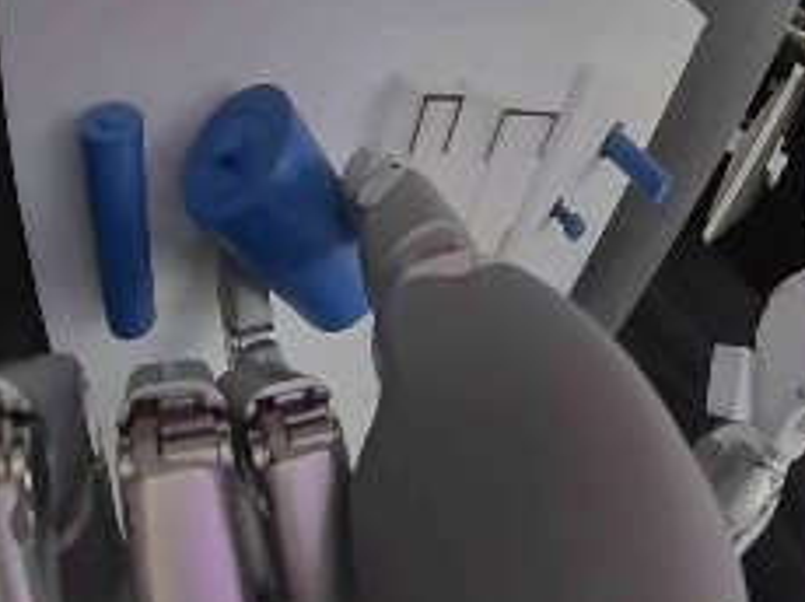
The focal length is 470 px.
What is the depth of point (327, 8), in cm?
11.6
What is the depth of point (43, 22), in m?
0.073
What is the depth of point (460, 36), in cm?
15.3
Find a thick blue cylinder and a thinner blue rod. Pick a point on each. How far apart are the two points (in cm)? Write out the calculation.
Thick blue cylinder: pixel (285, 201), depth ≈ 10.8 cm
Thinner blue rod: pixel (113, 211), depth ≈ 9.4 cm
Difference across the image ≈ 3.8 cm
Depth difference = 10.8 − 9.4 = 1.4 cm
Total distance = √(difference across the image² + depth difference²) = √(3.8² + 1.4²) = 4.0 cm
